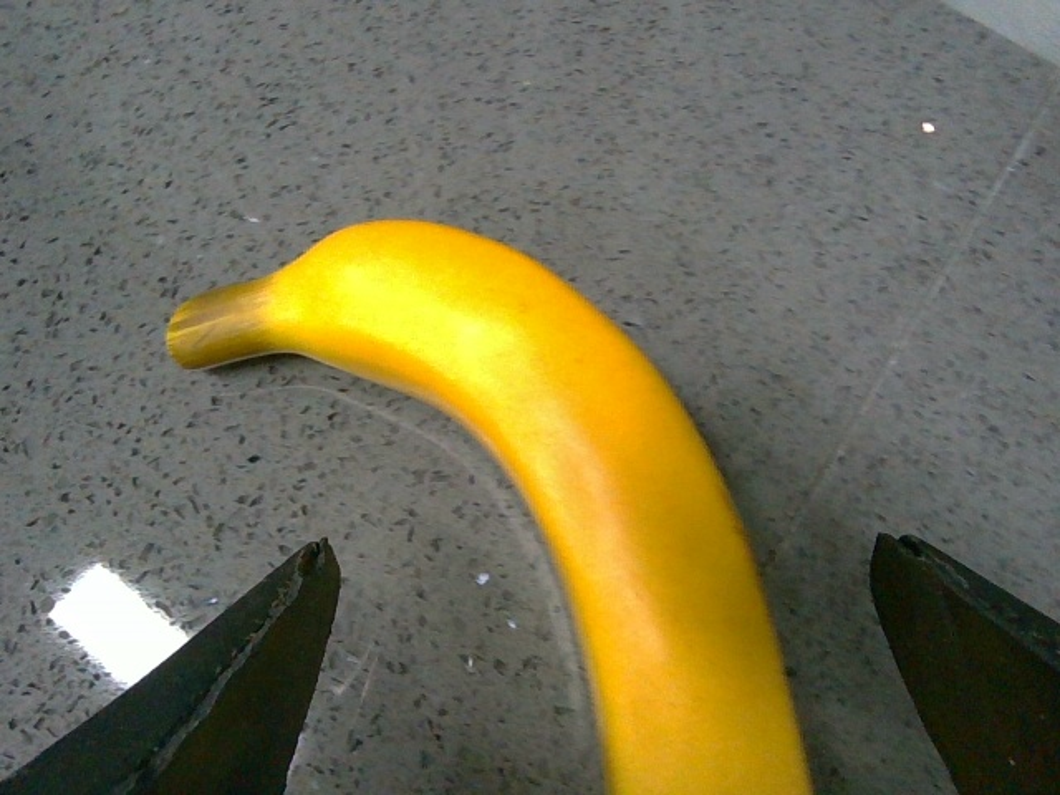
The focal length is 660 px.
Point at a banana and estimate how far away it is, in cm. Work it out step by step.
Position in the image: (433, 310)
Edge pixels: (306, 254), (800, 744)
Apparent size = √((800 − 306)² + (744 − 254)²) = 696 px
Physical size ≈ 13.3 cm
Depth = focal length × physical size ÷ apparent size = 660 × 13.3 ÷ 696 = 12.6 cm
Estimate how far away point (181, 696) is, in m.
0.067
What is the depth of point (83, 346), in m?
0.161
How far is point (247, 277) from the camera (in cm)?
16.9
